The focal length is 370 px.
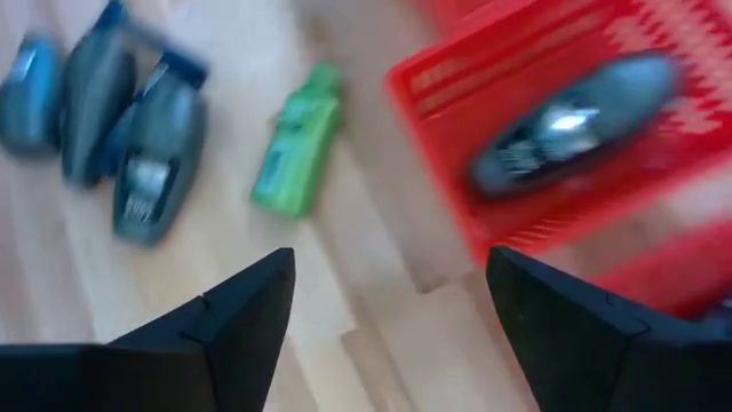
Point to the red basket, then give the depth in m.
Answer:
(459, 79), 0.217 m

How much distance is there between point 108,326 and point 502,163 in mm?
286

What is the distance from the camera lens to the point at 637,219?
211 mm

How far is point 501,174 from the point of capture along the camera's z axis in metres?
0.20

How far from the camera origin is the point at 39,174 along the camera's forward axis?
0.30m

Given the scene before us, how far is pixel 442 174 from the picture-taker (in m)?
0.18

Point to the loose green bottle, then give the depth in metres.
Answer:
(296,160), 0.227 metres

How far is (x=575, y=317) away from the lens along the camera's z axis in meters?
0.07

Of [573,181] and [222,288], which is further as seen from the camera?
[573,181]

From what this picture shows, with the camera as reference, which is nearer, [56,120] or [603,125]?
[603,125]

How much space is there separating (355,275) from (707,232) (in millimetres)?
198

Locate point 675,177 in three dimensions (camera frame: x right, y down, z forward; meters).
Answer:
(0.137, -0.013, 0.163)

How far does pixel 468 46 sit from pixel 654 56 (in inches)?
3.58

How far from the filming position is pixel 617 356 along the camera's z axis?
6.1 cm

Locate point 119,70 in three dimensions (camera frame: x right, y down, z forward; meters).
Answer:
(-0.173, -0.096, 0.260)

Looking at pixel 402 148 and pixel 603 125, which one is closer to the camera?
pixel 603 125

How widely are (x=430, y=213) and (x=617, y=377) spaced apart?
6.83 inches

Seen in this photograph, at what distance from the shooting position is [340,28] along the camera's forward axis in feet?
0.87

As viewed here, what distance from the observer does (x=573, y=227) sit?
0.17 metres
